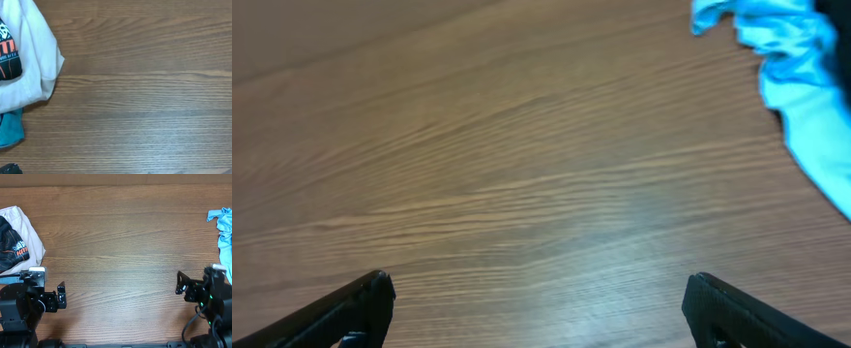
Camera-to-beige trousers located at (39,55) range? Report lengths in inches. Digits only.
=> 14
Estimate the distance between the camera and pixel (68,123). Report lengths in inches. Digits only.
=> 14
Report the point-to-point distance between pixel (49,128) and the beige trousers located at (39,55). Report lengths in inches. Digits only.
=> 4
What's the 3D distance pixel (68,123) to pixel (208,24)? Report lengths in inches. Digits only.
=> 12
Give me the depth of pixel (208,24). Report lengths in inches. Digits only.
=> 17
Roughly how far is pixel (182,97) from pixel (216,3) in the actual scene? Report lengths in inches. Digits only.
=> 9
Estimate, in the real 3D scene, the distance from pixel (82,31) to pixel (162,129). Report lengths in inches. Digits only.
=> 9
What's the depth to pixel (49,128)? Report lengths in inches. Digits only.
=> 14
